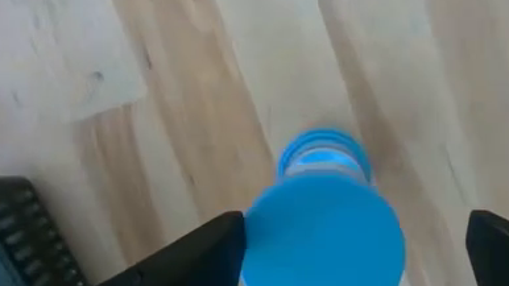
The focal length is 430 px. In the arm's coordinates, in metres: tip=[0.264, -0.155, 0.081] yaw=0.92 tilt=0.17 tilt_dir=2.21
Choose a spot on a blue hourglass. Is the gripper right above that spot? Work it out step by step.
Blue hourglass: at (325, 228)
Going straight down, the gripper lands at: (358, 227)
Error right in the image ≈ -0.009 m
Error up in the image ≈ 0.001 m
Image right, in the arm's axes = (cos(yaw), sin(yaw)) = (cos(0.92), sin(0.92)) = (0.606, 0.796)
Image up, in the arm's axes = (-sin(yaw), cos(yaw)) = (-0.796, 0.606)
Move = error right × image right + error up × image up = -0.009 × (0.606, 0.796) + 0.001 × (-0.796, 0.606) = (-0.006, -0.007) m
Target = tip + move = (0.264, -0.155) + (-0.006, -0.007) = (0.258, -0.162) m
Length of the move = √((-0.006)² + (-0.007)²) = 0.009 m
Lined up (within 0.02 m)? 0.009 < 0.02, so yes
